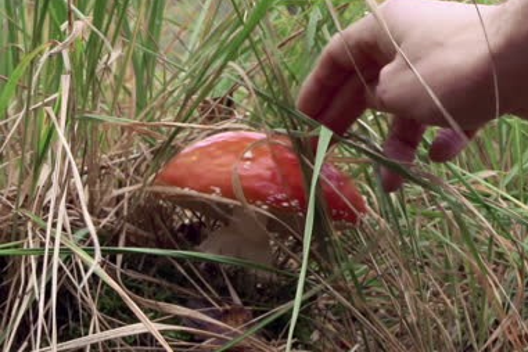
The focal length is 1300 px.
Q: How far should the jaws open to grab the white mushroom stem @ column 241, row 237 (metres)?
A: Best guess: 0.03 metres.
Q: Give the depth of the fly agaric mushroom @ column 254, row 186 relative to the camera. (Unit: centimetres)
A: Its depth is about 74 centimetres.
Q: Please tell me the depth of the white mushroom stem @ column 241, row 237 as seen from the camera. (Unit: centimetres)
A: Maybe 80 centimetres.
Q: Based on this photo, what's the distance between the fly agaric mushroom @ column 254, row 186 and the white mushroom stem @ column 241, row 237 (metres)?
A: About 0.07 metres.
